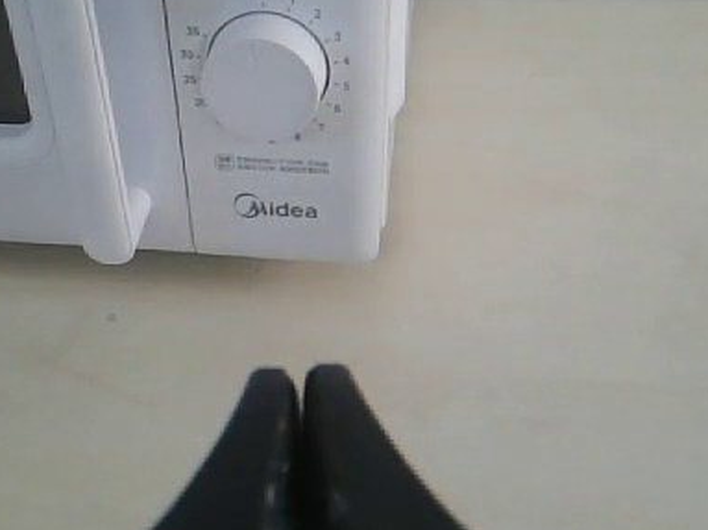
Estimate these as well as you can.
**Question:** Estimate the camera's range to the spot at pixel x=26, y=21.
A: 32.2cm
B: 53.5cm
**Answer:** A

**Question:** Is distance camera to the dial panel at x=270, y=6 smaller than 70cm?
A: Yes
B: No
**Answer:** A

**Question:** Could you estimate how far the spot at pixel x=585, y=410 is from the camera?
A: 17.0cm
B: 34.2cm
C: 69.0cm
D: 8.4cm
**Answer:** B

